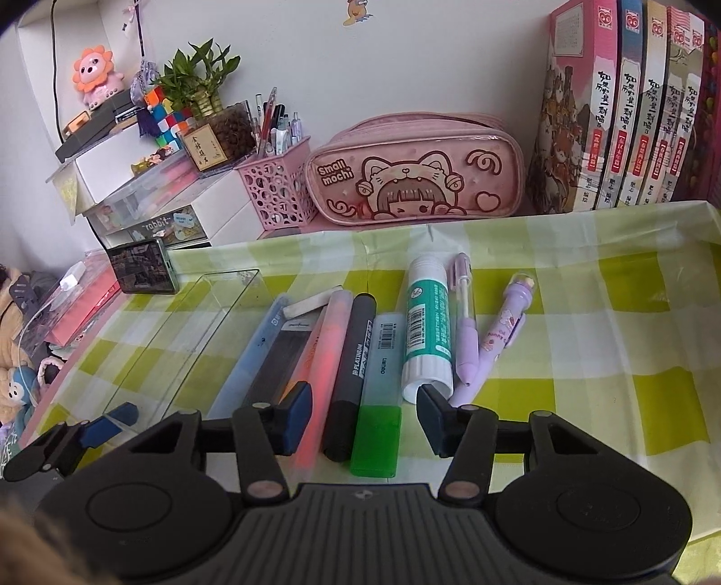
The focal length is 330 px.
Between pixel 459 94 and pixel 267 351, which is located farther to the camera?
pixel 459 94

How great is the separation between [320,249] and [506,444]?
0.27 meters

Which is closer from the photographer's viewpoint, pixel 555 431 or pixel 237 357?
pixel 555 431

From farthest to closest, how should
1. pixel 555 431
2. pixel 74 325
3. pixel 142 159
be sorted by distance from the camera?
1. pixel 74 325
2. pixel 142 159
3. pixel 555 431

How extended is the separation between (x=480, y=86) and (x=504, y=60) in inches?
1.71

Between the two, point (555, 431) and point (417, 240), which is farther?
point (417, 240)

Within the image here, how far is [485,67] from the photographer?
26.8 centimetres

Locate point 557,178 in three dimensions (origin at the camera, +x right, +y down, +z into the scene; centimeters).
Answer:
(16.3, -11.2, 23.1)

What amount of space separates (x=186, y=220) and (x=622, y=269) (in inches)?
16.55

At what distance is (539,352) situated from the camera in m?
0.19

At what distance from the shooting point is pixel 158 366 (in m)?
0.28

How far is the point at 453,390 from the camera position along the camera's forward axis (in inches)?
6.86

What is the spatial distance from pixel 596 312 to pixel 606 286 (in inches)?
1.17

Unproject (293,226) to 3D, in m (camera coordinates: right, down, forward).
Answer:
(-0.088, -0.110, 0.411)

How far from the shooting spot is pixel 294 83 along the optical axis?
33.2 centimetres

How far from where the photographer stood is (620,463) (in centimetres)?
5.2

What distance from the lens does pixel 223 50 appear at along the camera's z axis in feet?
0.98

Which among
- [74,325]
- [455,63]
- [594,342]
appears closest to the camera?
[594,342]

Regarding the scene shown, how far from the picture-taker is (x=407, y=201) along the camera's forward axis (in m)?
0.32

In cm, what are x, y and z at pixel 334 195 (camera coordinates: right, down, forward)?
(-3.0, -12.4, 34.0)

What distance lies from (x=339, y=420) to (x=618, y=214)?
0.23m

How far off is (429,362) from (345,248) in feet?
0.57

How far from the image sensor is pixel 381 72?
0.30m
